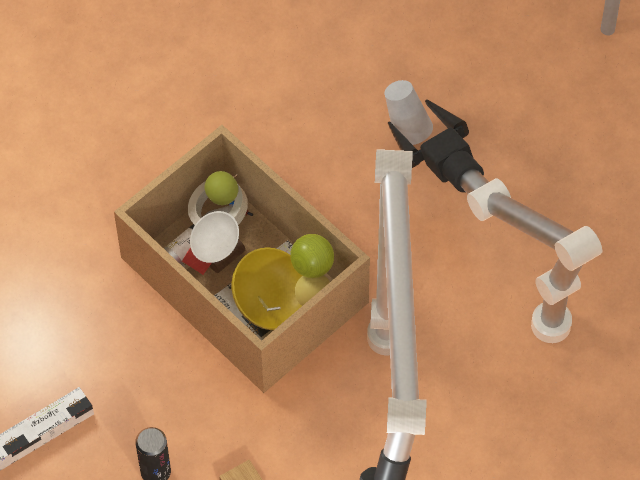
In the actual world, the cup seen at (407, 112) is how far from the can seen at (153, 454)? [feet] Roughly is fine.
Roughly 3 ft
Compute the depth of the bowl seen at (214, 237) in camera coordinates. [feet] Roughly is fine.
Roughly 14 ft
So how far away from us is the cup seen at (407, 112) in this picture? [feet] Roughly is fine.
Roughly 15 ft
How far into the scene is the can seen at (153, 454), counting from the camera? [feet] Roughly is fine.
Roughly 14 ft
